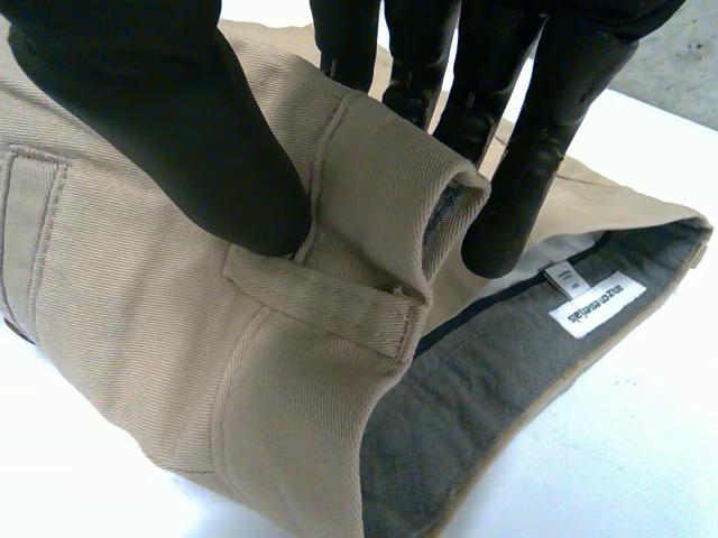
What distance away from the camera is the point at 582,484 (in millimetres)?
144

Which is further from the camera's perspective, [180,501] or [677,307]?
[677,307]

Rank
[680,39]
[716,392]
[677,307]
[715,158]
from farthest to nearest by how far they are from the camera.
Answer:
[680,39] > [715,158] > [677,307] > [716,392]

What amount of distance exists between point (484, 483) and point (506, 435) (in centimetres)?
1.9

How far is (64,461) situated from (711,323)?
0.978 feet

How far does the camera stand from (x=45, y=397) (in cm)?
15.9

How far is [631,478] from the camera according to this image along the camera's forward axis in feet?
0.492

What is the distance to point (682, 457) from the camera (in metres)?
0.161

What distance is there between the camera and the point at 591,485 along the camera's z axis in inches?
5.69

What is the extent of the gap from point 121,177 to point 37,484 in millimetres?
103

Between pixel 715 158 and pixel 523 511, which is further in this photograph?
pixel 715 158

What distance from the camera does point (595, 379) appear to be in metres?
0.181

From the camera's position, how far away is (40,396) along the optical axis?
159 millimetres

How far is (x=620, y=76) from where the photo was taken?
599 millimetres

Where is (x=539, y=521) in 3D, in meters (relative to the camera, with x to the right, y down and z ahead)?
(0.056, 0.078, 0.133)

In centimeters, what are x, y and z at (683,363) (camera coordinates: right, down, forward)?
(15.1, 4.5, 20.1)

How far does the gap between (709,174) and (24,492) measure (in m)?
0.539

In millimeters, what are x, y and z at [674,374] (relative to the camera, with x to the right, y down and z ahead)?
(142, 49, 194)

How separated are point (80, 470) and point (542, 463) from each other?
0.154 metres

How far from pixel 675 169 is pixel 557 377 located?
1.107ft

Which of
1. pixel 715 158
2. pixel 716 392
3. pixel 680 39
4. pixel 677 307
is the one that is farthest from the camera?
pixel 680 39

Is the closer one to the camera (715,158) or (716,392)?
(716,392)

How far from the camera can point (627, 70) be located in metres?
0.591
